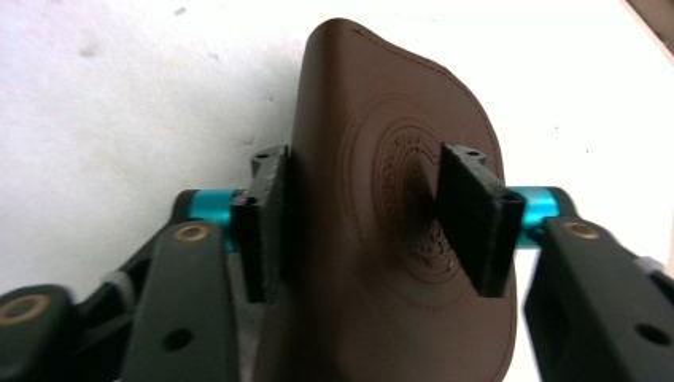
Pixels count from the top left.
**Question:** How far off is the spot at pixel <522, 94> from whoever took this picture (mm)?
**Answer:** 187

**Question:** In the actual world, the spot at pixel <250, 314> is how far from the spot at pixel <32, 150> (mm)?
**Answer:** 72

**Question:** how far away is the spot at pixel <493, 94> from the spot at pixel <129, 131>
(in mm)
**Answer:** 164

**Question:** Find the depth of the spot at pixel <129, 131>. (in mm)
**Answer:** 100

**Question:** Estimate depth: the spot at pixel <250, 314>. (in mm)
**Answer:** 94

